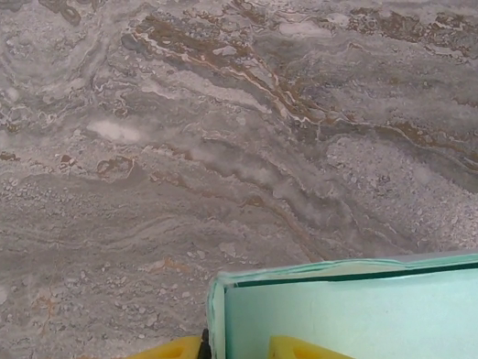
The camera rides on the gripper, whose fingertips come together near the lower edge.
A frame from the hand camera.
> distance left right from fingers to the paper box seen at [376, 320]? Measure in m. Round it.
right 0.04
